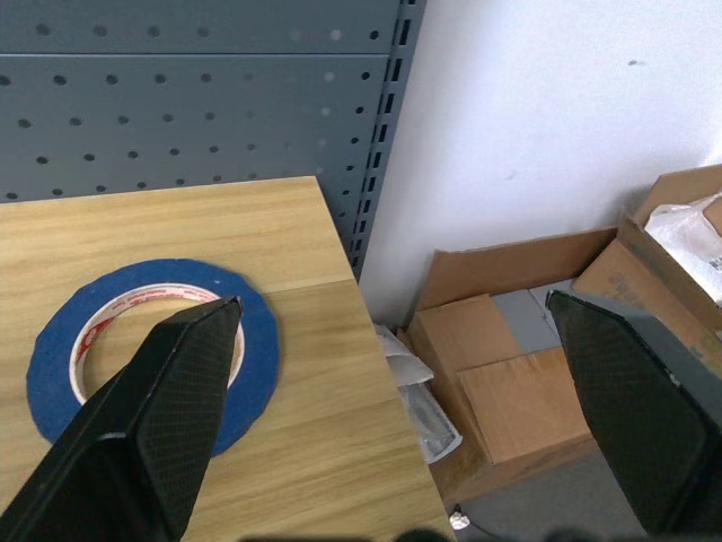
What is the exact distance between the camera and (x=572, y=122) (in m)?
0.537

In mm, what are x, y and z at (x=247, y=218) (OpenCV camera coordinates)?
(-80, -39, 327)

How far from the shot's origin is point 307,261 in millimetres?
311

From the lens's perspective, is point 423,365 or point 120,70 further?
point 423,365

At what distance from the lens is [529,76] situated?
44.7 cm

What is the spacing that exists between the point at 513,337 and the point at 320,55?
0.635 meters

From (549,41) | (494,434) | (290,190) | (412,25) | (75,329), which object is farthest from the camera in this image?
(494,434)

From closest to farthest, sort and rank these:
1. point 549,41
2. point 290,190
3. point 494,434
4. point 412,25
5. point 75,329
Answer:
point 75,329, point 412,25, point 290,190, point 549,41, point 494,434

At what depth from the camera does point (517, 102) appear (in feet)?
1.546

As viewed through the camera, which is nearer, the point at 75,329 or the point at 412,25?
the point at 75,329

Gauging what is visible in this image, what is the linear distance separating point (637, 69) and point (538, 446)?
52.3cm

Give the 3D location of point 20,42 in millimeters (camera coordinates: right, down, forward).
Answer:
(-175, -120, 229)

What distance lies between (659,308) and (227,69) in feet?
2.698

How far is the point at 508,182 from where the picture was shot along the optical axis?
59.5cm

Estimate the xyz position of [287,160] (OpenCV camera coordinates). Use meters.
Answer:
(-0.054, -0.087, 0.350)

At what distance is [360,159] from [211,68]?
0.144 meters

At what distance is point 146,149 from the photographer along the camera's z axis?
301 millimetres

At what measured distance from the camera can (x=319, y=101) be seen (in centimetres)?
31.7

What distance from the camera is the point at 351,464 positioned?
0.223 meters

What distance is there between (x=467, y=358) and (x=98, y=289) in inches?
24.01

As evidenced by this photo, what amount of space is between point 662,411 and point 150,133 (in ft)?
1.029

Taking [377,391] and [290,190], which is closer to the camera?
[377,391]

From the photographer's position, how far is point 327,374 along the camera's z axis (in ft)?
0.831
